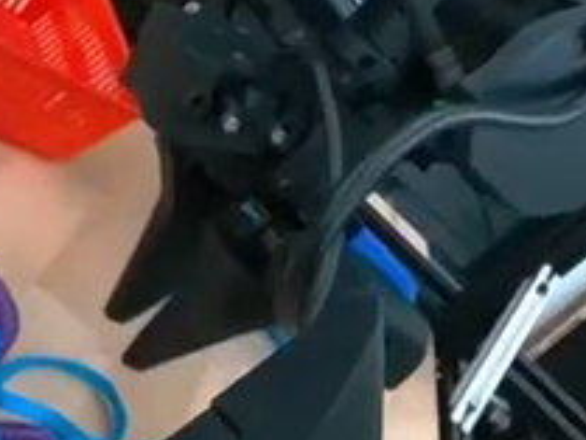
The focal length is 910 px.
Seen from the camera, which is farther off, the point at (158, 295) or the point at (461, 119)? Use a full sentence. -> Of the point at (158, 295) and the point at (461, 119), the more distant from the viewpoint is the point at (158, 295).
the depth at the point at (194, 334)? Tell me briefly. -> The point at (194, 334) sits 367 millimetres from the camera.
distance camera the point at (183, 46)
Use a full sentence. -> As far as I can tell, the point at (183, 46) is 322 millimetres from the camera.
